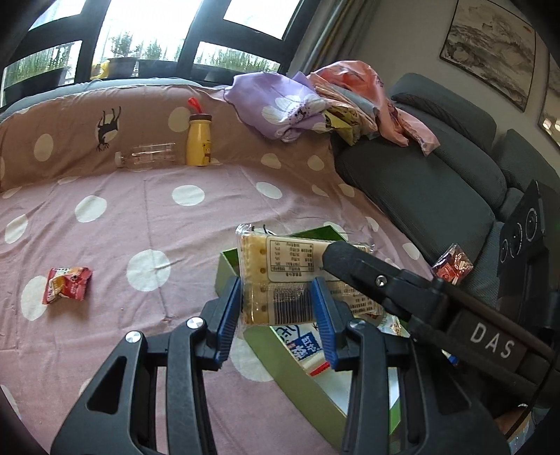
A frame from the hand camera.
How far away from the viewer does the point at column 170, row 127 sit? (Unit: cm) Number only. 44.8
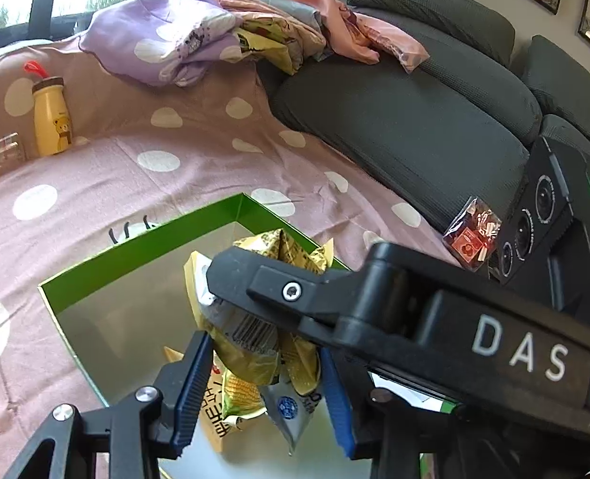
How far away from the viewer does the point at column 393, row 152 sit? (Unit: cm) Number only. 60.3
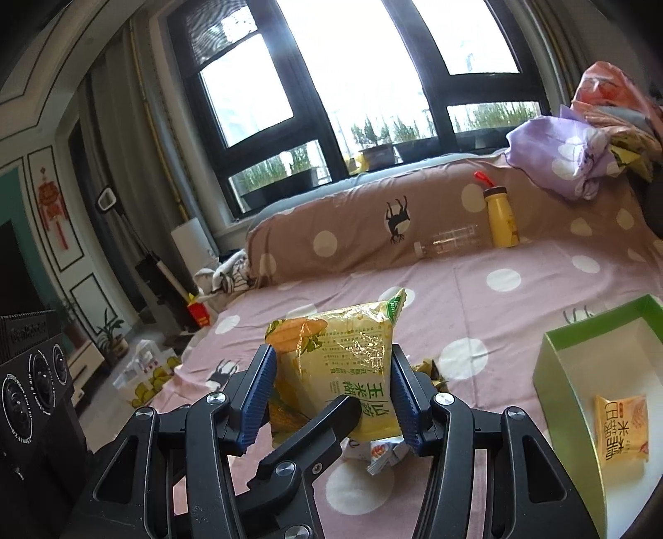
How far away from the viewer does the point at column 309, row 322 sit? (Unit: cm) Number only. 12.2
